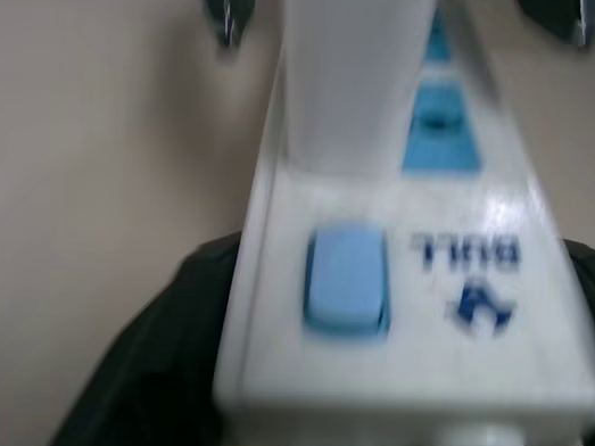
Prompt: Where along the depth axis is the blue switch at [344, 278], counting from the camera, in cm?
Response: 6.9 cm

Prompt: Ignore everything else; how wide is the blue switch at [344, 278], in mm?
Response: 12 mm

